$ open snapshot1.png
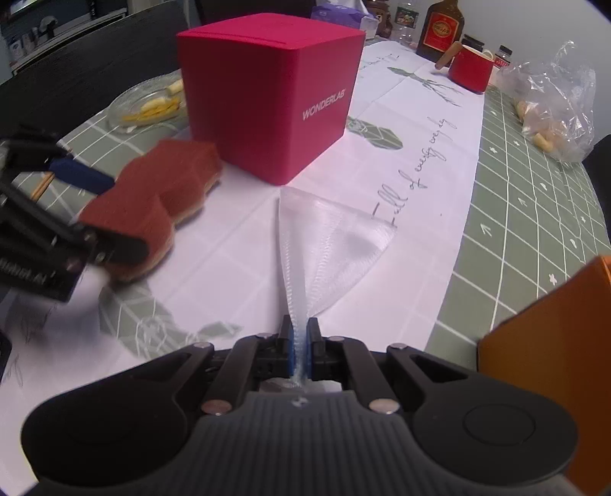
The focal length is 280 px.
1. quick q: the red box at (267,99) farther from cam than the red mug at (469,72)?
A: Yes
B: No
B
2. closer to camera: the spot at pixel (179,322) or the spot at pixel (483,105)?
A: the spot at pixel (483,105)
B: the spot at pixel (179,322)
B
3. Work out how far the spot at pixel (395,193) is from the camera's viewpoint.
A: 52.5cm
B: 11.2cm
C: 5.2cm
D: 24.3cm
D
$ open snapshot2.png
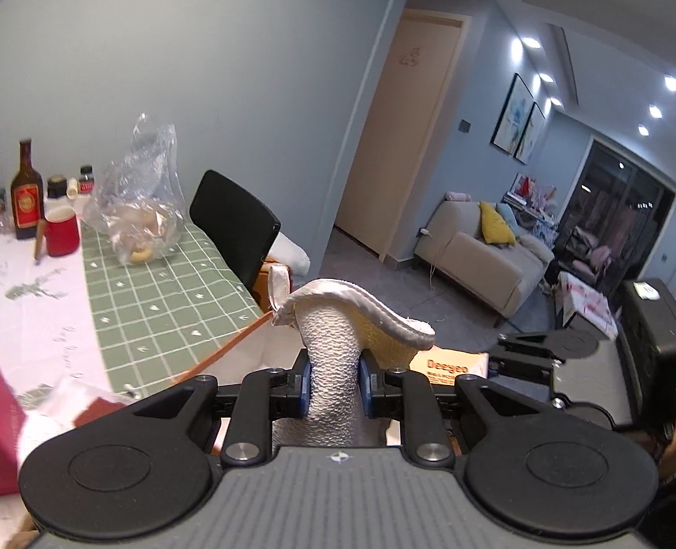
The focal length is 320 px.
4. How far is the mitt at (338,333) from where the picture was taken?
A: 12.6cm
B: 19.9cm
A
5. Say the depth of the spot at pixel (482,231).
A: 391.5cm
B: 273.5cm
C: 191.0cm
B
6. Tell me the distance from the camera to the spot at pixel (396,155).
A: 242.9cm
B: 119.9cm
A
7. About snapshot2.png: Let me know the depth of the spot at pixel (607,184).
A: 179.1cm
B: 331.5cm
B
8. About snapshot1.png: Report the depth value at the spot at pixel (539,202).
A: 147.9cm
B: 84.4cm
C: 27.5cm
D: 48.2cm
C
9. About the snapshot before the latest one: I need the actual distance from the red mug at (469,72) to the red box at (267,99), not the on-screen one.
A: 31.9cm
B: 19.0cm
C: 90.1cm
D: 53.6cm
D
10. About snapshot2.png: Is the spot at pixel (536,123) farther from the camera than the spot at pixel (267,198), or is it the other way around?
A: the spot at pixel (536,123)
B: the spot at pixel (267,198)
A
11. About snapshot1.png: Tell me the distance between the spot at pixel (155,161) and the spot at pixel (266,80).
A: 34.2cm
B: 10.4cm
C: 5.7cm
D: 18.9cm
B
